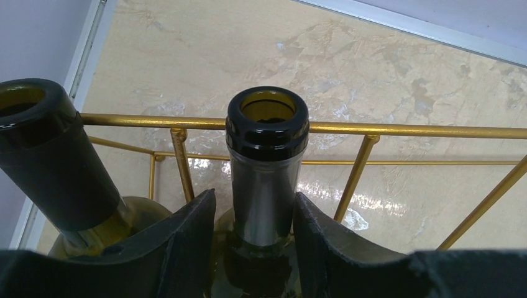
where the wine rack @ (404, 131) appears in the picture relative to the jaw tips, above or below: above
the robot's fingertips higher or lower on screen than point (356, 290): higher
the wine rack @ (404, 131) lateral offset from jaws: right by 67mm
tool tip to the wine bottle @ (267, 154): 66mm
